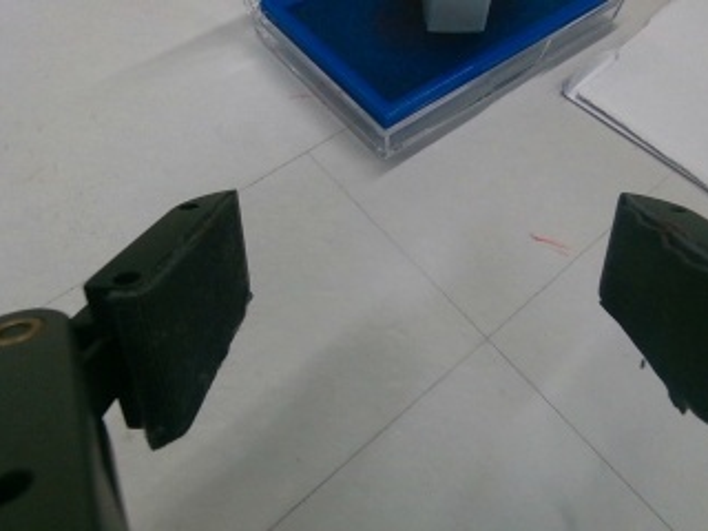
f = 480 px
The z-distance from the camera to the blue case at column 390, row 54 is 181 millimeters.
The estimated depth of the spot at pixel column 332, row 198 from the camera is 168 millimeters.
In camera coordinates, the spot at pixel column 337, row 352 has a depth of 142 millimeters.
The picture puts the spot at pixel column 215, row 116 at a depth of 188 millimeters.
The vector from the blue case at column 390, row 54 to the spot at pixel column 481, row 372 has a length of 122 millimeters.
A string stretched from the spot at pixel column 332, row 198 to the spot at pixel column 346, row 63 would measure 53 millimeters.
